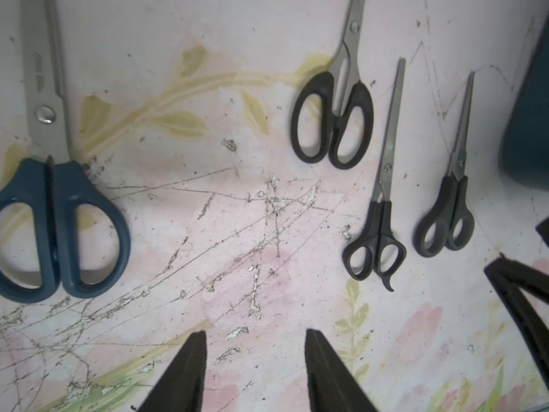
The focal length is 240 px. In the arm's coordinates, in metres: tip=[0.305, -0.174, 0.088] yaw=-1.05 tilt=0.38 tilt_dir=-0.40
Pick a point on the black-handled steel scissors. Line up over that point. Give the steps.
Black-handled steel scissors: pixel (449, 212)
Going straight down, the gripper lands at: (222, 262)
Gap right in the image ≈ 0.192 m
Gap up in the image ≈ 0.020 m
Image right, in the arm's axes = (cos(yaw), sin(yaw)) = (cos(-1.05), sin(-1.05)) = (0.498, -0.867)
Image up, in the arm's axes = (-sin(yaw), cos(yaw)) = (0.867, 0.498)
Move = gap right · image right + gap up · image up = 0.192 · (0.498, -0.867) + 0.020 · (0.867, 0.498) = (0.113, -0.157) m
New position = tip + move = (0.305, -0.174) + (0.113, -0.157) = (0.418, -0.331) m
Length of the move = √(0.113² + (-0.157)²) = 0.193 m
Lined up before moving (within 0.02 m)? 0.193 ≥ 0.02, so no
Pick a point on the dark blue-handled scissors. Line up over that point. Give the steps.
Dark blue-handled scissors: pixel (49, 184)
Going straight down, the gripper lands at: (222, 262)
Gap right in the image ≈ -0.085 m
Gap up in the image ≈ 0.055 m
Image right, in the arm's axes = (cos(yaw), sin(yaw)) = (cos(-1.05), sin(-1.05)) = (0.498, -0.867)
Image up, in the arm's axes = (-sin(yaw), cos(yaw)) = (0.867, 0.498)
Move = gap right · image right + gap up · image up = -0.085 · (0.498, -0.867) + 0.055 · (0.867, 0.498) = (0.005, 0.101) m
New position = tip + move = (0.305, -0.174) + (0.005, 0.101) = (0.310, -0.073) m
Length of the move = √(0.005² + 0.101²) = 0.101 m
Lined up before moving (within 0.02 m)? 0.101 ≥ 0.02, so no
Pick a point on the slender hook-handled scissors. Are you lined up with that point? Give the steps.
Slender hook-handled scissors: pixel (375, 237)
Going straight down, the gripper lands at: (222, 262)
Gap right in the image ≈ 0.119 m
Gap up in the image ≈ 0.006 m
Image right, in the arm's axes = (cos(yaw), sin(yaw)) = (cos(-1.05), sin(-1.05)) = (0.498, -0.867)
Image up, in the arm's axes = (-sin(yaw), cos(yaw)) = (0.867, 0.498)
Move = gap right · image right + gap up · image up = 0.119 · (0.498, -0.867) + 0.006 · (0.867, 0.498) = (0.064, -0.100) m
New position = tip + move = (0.305, -0.174) + (0.064, -0.100) = (0.369, -0.274) m
Length of the move = √(0.064² + (-0.100)²) = 0.119 m
Lined up (within 0.02 m)? 0.119 ≥ 0.02, so no
